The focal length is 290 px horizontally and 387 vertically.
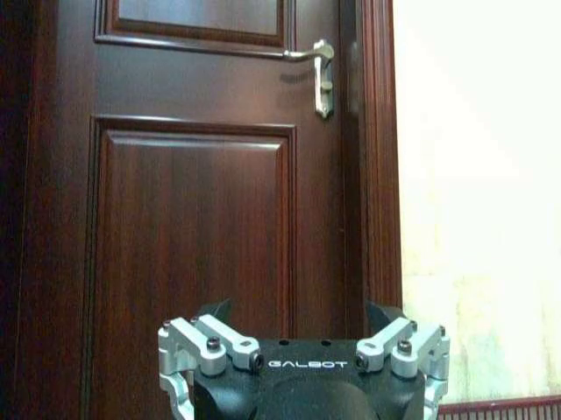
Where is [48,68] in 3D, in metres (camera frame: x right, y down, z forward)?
(-0.506, -0.232, 0.603)

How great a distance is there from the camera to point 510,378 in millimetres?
605

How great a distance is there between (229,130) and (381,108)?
0.340 metres

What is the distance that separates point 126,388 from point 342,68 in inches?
28.37

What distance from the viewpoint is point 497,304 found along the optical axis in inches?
24.24

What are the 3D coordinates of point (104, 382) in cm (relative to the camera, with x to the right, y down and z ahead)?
(-36.9, 26.2, 57.6)

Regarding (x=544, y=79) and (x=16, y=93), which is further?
(x=544, y=79)

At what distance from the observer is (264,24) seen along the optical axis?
2.271ft

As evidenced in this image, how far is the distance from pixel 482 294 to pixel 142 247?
2.430 feet

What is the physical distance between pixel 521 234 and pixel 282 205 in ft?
1.781

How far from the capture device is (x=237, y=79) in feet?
2.196

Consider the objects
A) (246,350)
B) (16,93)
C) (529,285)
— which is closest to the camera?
(246,350)

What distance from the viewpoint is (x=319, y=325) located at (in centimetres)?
65.8

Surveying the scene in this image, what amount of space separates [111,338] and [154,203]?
22.6 cm

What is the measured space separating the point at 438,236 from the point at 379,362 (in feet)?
1.825

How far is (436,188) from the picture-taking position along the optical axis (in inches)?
24.38

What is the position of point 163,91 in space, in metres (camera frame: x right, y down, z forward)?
(-0.275, -0.207, 0.640)

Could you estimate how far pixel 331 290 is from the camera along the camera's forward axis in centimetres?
66.6

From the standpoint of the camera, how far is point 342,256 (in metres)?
0.665

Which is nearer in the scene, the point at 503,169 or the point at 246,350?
the point at 246,350

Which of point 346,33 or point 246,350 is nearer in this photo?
point 246,350

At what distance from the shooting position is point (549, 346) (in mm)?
623

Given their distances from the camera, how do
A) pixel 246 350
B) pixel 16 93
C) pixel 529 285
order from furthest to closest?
pixel 529 285 → pixel 16 93 → pixel 246 350
